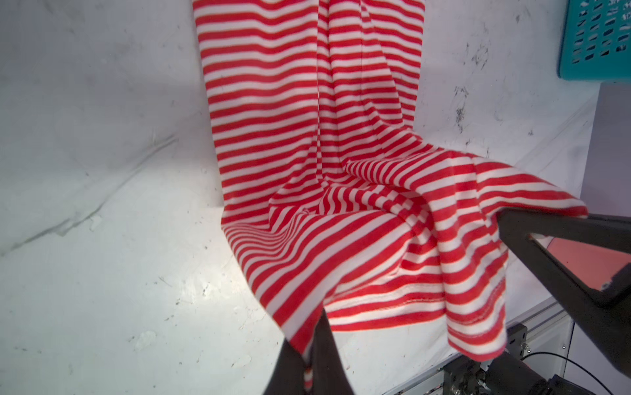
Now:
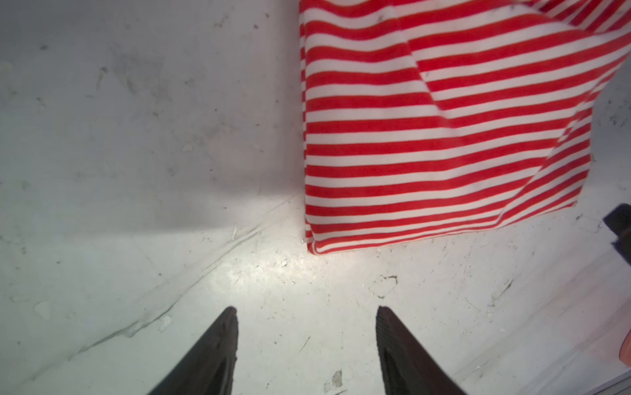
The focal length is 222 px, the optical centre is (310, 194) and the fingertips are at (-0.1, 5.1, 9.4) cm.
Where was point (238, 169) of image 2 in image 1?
[150, 81]
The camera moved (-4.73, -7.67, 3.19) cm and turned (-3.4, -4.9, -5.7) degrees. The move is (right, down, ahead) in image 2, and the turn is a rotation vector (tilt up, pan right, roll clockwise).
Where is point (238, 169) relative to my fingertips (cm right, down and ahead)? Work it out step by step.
Match in image 1: (150, 81)
Lens distortion: small
Without the rotation = (150, 81) rotated by (3.4, 4.9, 5.7) degrees = (185, 56)
Shift in y = 56 - 169 = -113 px
Pixels from centre = 56 - 194 = -138 px
Depth = (focal length · move down - pixels from centre · move ahead) / shift = (222 · (-7.67) - (-138) · 3.19) / (-113) = (-1702.74 - (-440.22)) / (-113) = -1262.52 / (-113) = 11.2 cm
Right of the camera = (x - centre x) · depth / focal length = (238 - 310) · 11.2 / 222 = -3.6 cm
Down from the camera = (y - centre y) · depth / focal length = (169 - 194) · 11.2 / 222 = -1.3 cm
From the fingertips = (right, down, depth) - fingertips = (-3.6, -1.3, 11.2) - (-0.1, 5.1, 9.4) = (-3.5, -6.4, 1.8) cm
If I closed now, would that point be between the fingertips? no
